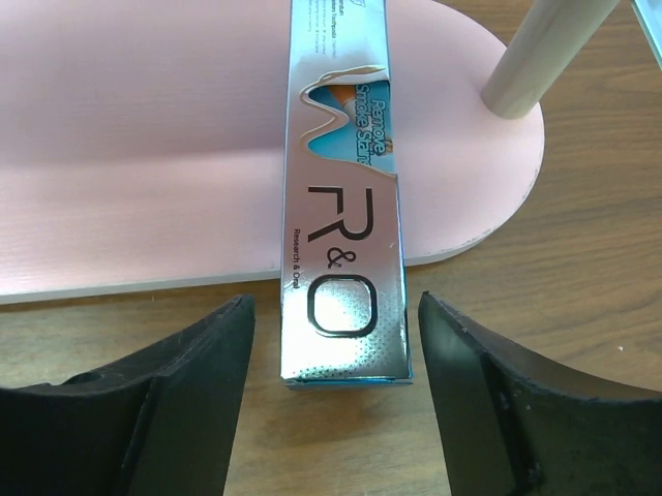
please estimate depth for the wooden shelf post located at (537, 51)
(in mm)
187

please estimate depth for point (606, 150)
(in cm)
26.5

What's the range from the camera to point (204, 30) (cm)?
23.4

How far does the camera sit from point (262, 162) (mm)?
209

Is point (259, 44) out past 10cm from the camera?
Yes.

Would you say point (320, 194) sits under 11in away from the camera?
Yes.

